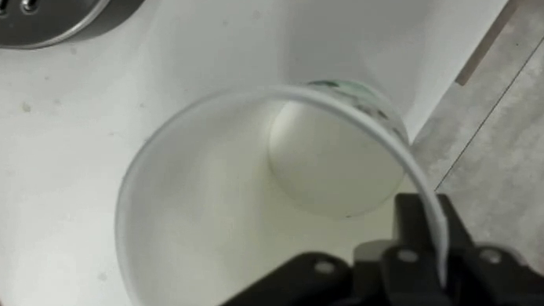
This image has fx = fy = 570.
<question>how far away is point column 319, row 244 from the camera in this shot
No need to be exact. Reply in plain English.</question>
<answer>Close to 0.26 m.</answer>
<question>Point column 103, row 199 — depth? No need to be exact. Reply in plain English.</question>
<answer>Approximately 0.31 m.</answer>
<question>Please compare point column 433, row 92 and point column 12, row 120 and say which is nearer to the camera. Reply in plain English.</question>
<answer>Point column 433, row 92 is the nearer one.</answer>
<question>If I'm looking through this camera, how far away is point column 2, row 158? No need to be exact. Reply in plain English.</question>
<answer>About 0.32 m.</answer>
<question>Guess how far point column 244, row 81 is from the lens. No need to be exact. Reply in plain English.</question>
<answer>The depth is 0.27 m.</answer>
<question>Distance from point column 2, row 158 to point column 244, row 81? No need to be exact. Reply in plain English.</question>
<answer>Close to 0.14 m.</answer>
